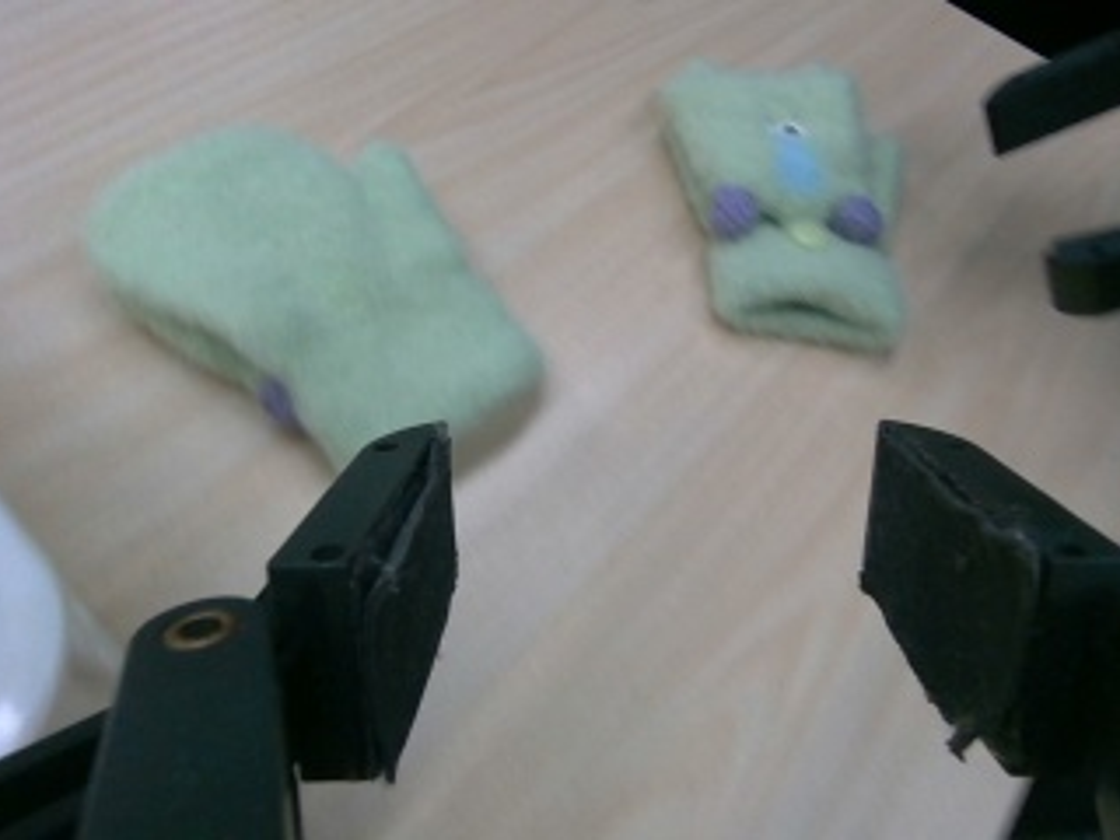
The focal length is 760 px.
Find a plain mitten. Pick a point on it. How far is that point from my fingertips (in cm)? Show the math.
Where the fingertips would meet: pixel (670, 470), depth ≈ 11.4 cm
Plain mitten: pixel (309, 316), depth ≈ 19.4 cm
Ahead = object depth − fingertip depth = 19.4 − 11.4 = 8.0 cm
Right of the fingertips ≈ -8.5 cm
Down from the fingertips ≈ -3.4 cm
Total distance = √(ahead² + right² + down²) = √(8.0² + (-8.5)² + (-3.4)²) = 12.2 cm
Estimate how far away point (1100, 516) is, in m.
0.221
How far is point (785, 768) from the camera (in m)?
0.170
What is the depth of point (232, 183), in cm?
20.9
